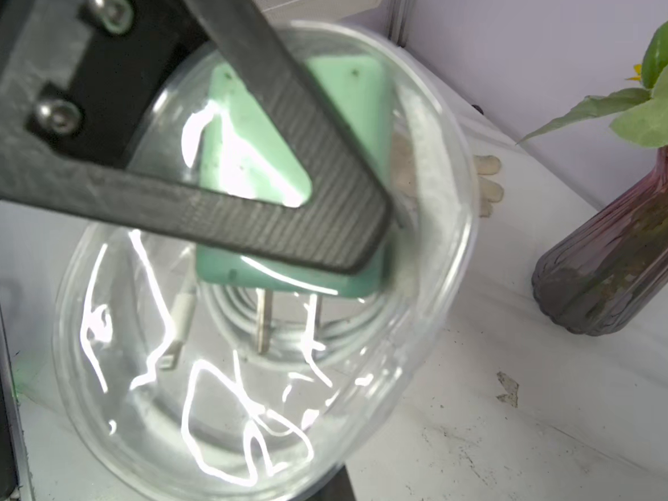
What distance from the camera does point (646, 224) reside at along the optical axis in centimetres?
33.4

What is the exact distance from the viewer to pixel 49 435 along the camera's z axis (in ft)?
1.140

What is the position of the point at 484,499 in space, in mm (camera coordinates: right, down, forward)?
(135, 210, 346)

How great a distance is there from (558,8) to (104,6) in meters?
0.612

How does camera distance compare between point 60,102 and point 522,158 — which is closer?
point 60,102

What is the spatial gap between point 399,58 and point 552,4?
1.919ft

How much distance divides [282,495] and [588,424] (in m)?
0.422

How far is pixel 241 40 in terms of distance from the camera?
0.206 feet

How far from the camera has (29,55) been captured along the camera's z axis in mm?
65

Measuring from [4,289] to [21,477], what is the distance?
20.5cm

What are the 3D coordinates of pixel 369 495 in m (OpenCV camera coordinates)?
(0.031, 0.206, 0.341)

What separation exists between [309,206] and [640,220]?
1.244ft

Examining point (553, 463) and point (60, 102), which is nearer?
point (60, 102)

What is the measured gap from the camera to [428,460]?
360mm

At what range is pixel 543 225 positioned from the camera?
20.45 inches

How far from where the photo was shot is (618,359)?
428 mm

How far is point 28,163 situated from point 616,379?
51.5 centimetres

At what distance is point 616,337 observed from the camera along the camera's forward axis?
0.441 meters

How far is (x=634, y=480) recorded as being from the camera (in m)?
0.364

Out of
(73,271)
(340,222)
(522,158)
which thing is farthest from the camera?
(522,158)

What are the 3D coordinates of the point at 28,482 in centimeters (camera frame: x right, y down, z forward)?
(-27.7, 19.6, 32.6)

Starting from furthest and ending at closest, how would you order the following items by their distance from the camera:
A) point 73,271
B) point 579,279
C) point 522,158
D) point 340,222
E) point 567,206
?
point 522,158, point 567,206, point 579,279, point 73,271, point 340,222

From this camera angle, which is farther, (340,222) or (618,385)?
(618,385)
